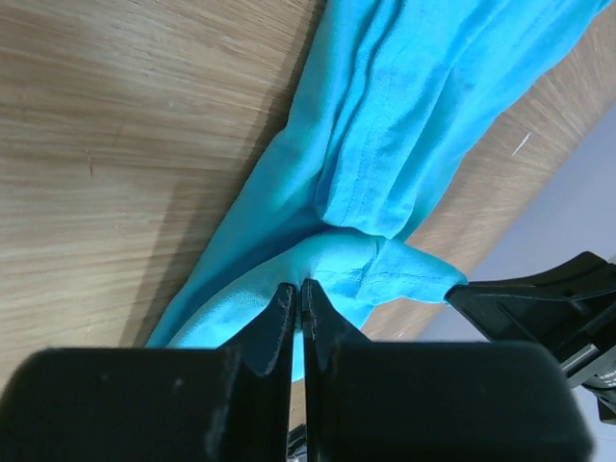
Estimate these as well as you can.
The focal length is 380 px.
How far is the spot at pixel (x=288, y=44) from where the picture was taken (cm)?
13.2 centimetres
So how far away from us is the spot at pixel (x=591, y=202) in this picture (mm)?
625 millimetres
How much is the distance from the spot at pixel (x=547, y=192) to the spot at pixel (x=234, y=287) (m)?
0.678 metres
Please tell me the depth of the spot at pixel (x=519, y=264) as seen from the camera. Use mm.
698 millimetres
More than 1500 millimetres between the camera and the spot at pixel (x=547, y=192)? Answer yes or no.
no
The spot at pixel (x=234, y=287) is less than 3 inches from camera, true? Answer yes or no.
no
